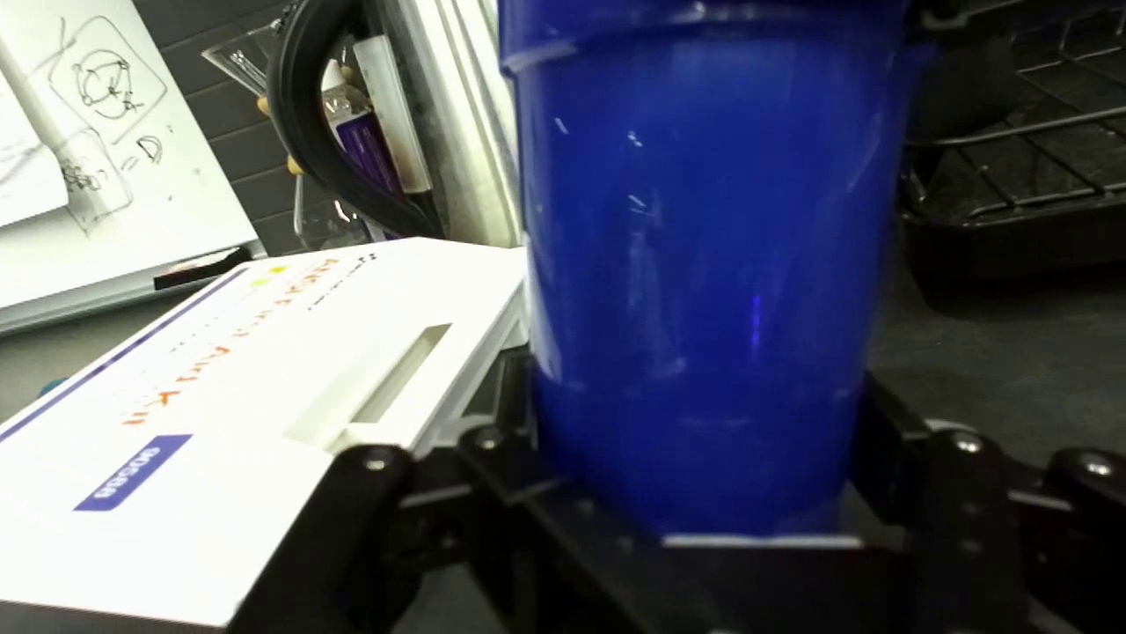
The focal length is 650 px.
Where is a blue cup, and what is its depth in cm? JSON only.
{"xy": [713, 111], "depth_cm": 9.5}
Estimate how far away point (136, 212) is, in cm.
90.4
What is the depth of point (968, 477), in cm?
10.5
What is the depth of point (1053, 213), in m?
0.235
